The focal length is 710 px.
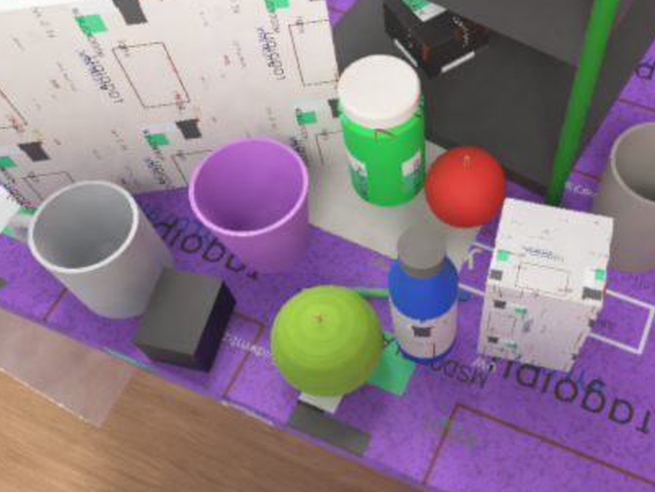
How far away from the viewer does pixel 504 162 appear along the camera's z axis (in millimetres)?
593

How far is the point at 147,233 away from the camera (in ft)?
1.81

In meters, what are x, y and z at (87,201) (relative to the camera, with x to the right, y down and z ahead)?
(-0.178, -0.032, 0.575)

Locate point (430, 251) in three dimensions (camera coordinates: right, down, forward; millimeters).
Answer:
(62, 4, 420)

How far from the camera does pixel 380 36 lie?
2.229 ft

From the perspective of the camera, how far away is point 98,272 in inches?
20.74

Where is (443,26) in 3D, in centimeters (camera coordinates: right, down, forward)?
(10.3, -19.0, 62.5)

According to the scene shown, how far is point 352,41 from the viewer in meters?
0.68

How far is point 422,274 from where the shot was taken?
42.1 centimetres

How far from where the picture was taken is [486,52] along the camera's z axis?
0.65m

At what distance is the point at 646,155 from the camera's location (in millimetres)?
526

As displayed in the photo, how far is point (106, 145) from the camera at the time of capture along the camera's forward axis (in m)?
0.59

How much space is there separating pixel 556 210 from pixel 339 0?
387mm
